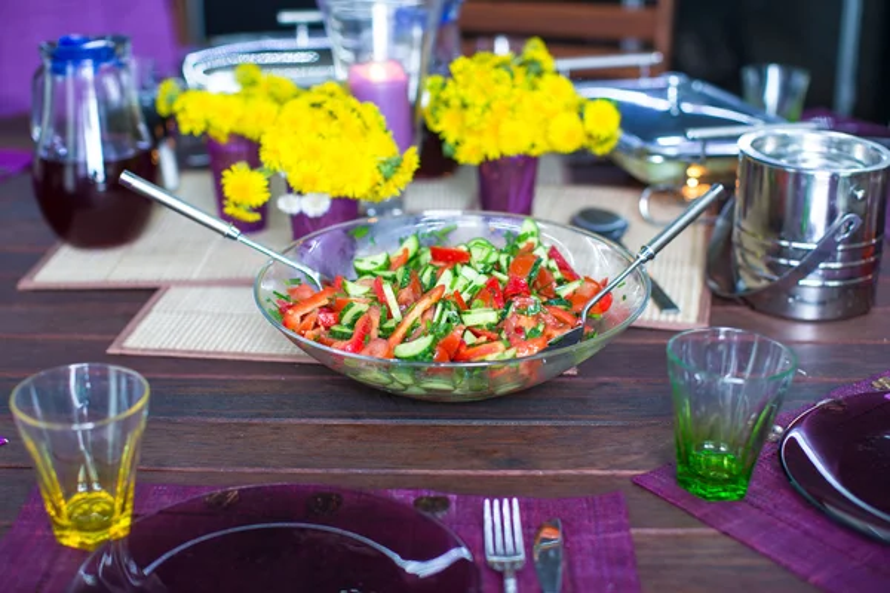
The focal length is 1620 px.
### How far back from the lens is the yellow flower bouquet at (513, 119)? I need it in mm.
1453 millimeters

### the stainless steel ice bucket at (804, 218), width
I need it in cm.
12.3 centimeters

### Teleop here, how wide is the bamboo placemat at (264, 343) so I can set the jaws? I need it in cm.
24.3 centimeters

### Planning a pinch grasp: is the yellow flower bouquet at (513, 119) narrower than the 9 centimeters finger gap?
nope

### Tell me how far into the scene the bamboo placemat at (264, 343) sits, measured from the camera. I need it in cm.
131.9 centimeters

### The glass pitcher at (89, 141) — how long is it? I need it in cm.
19.2 centimeters

